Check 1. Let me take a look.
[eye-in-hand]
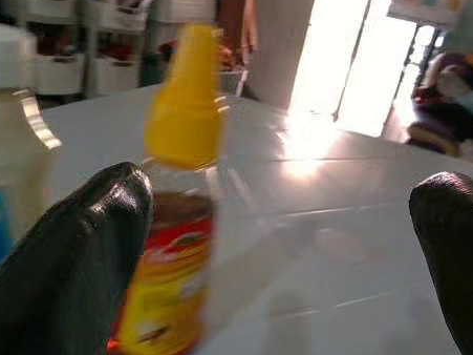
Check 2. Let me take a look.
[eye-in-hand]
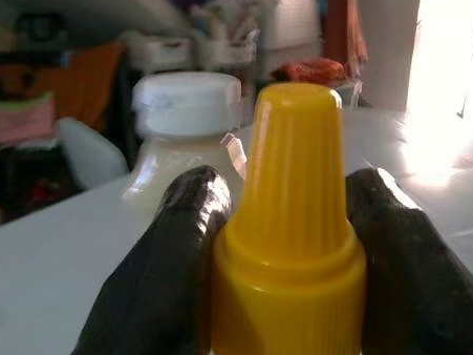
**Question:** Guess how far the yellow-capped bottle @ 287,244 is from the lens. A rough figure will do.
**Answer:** 7 centimeters.

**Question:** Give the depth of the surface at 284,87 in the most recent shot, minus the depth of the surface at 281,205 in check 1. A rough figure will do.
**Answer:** -33 centimeters.

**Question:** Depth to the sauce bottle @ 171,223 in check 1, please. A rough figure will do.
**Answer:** 18 centimeters.

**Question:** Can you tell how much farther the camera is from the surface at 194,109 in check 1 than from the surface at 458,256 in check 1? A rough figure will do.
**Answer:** 9 centimeters.

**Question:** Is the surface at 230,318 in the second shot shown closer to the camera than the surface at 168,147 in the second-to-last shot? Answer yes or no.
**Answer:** Yes.

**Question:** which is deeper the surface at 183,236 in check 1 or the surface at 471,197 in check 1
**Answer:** The surface at 183,236 in check 1.

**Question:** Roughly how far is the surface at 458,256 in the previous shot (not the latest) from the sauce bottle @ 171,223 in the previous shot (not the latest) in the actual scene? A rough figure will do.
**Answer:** 12 centimeters.

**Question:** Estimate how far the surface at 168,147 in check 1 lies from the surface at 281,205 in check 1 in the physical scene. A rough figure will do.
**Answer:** 24 centimeters.

